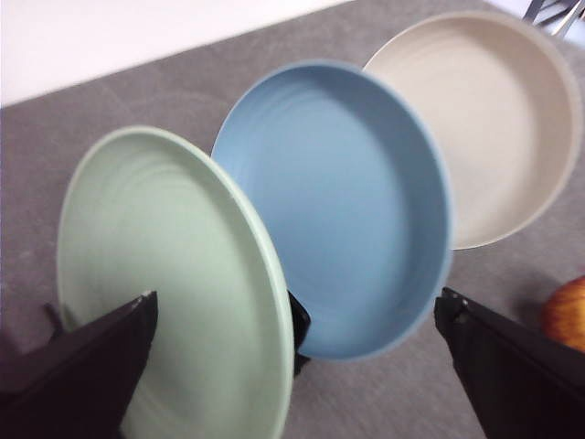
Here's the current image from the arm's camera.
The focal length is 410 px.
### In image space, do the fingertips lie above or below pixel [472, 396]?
above

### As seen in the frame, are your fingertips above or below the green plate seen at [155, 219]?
below

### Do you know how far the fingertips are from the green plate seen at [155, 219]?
15.1 cm

